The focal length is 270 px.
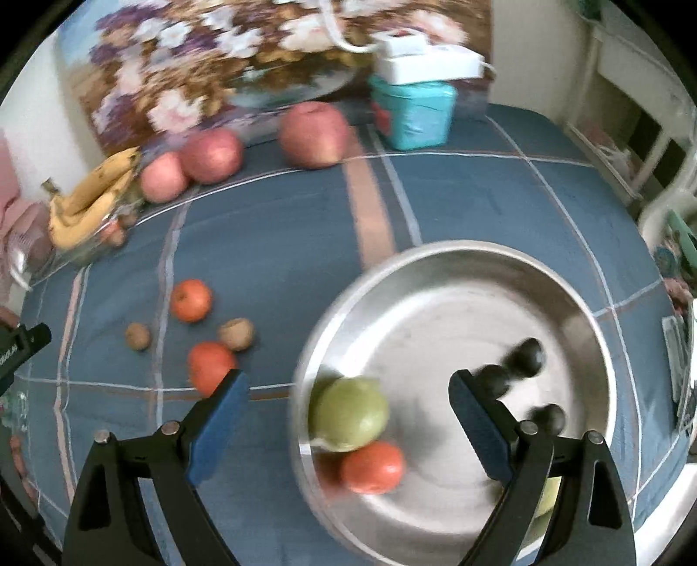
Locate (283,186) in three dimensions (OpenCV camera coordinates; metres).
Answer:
(-0.065, -0.116, 0.252)

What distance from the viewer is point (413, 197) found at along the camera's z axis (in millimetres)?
227

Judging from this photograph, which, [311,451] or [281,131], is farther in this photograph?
[281,131]

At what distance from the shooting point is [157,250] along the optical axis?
23.9cm

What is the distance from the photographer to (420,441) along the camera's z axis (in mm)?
153

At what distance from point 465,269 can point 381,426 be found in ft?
0.398

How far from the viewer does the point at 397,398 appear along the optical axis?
0.166m

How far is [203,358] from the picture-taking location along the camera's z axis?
0.157 m

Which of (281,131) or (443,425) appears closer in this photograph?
(443,425)

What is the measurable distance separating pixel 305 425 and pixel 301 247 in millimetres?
138

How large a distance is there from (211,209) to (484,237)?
0.272 metres

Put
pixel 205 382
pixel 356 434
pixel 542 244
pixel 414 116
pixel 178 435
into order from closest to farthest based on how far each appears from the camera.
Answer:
pixel 178 435 < pixel 356 434 < pixel 205 382 < pixel 542 244 < pixel 414 116

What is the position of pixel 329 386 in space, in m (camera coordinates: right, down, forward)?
(-0.010, 0.050, 0.146)

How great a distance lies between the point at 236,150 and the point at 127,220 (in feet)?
0.580

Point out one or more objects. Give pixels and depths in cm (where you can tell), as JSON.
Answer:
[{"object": "teal box", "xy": [414, 111], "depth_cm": 22.0}, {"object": "green fruit", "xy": [351, 414], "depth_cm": 12.8}, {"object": "floral painting", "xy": [196, 65]}, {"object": "white chair", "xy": [655, 212]}, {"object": "steel bowl", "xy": [566, 305], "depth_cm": 15.2}]

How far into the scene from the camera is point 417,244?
0.204 meters

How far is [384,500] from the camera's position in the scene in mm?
136

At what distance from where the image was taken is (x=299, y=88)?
0.250 metres
